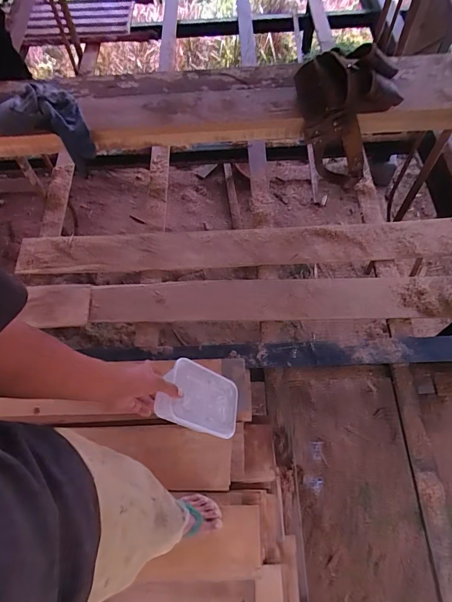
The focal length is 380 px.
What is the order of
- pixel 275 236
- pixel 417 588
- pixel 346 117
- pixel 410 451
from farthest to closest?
pixel 417 588, pixel 275 236, pixel 410 451, pixel 346 117

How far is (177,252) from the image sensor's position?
173.2 centimetres

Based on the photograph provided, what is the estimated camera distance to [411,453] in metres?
1.413

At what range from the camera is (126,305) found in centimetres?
159.8

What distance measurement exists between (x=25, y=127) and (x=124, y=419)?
1.030 metres

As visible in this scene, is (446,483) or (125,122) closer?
(125,122)

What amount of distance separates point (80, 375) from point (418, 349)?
4.499 ft

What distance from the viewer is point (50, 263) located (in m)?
1.732

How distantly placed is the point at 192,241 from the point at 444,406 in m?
1.958

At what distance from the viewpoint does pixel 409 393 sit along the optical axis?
4.819 ft

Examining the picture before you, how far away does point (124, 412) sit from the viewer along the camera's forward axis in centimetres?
136.7

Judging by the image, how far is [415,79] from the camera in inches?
51.29

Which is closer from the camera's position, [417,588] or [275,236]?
[275,236]

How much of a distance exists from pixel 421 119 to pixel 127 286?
4.145ft

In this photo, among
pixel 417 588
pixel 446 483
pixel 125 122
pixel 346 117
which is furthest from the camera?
pixel 446 483

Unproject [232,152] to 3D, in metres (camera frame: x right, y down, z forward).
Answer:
(0.036, -0.871, 2.208)

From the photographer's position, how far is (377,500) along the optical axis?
2085mm

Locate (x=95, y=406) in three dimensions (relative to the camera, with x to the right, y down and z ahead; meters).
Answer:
(-0.472, 0.385, 1.365)

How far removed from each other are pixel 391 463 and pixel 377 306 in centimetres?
114.3

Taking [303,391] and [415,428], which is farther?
[303,391]

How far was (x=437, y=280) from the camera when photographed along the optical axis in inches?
62.41

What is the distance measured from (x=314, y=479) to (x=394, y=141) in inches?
76.86

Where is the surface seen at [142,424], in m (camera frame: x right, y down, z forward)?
(-0.302, 0.447, 1.359)
